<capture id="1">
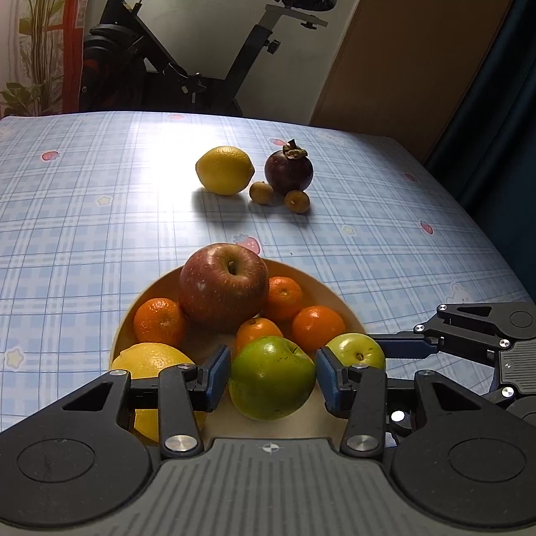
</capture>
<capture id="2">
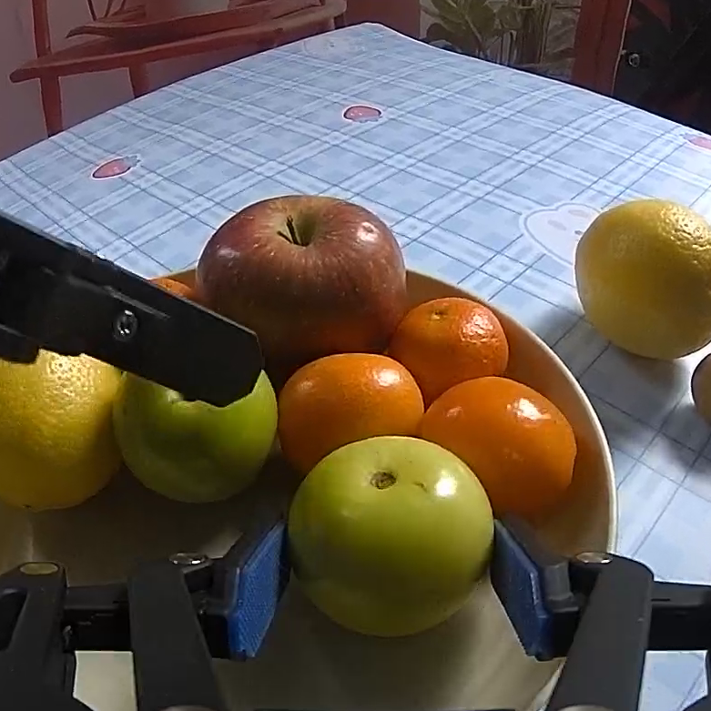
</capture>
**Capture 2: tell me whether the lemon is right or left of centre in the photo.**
Right.

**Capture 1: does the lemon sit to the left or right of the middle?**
Left.

